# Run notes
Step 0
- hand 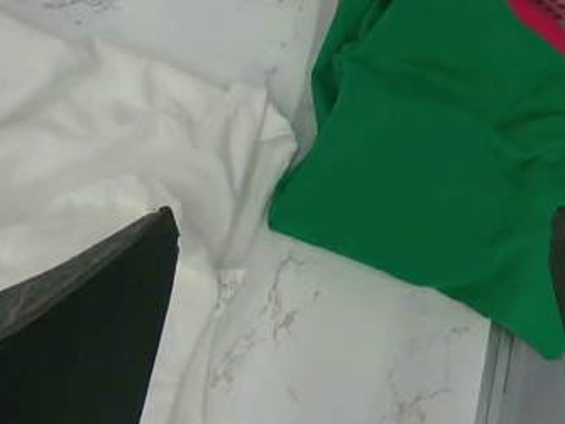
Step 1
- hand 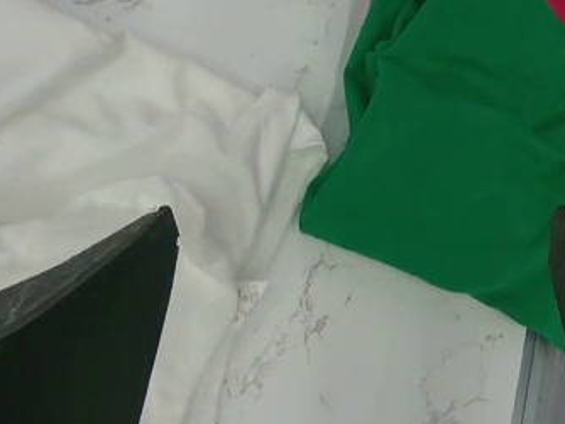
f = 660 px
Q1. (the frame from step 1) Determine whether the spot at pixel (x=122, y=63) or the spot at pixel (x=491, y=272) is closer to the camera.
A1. the spot at pixel (x=122, y=63)

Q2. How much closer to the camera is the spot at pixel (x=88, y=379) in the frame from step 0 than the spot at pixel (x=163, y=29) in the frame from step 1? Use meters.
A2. 0.245 metres

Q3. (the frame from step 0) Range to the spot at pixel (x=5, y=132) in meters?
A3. 0.325 metres

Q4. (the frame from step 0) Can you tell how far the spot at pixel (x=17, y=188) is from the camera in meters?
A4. 0.324 metres

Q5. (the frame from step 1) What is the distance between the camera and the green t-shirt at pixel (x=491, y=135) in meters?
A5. 0.365 metres

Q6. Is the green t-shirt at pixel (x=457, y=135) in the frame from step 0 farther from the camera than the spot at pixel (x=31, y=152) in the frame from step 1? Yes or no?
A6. yes

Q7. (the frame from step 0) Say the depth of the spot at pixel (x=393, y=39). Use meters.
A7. 0.373 metres

